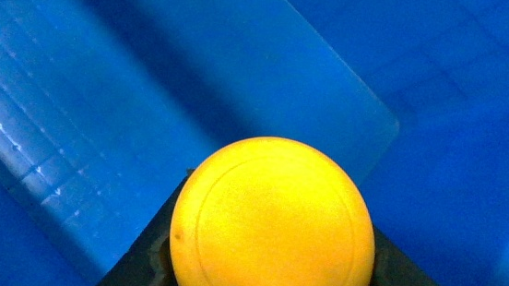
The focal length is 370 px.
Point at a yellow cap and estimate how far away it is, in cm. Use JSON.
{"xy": [272, 233], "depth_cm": 6.6}
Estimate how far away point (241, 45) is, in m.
0.34
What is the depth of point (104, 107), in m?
0.30
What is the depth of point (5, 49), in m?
0.29
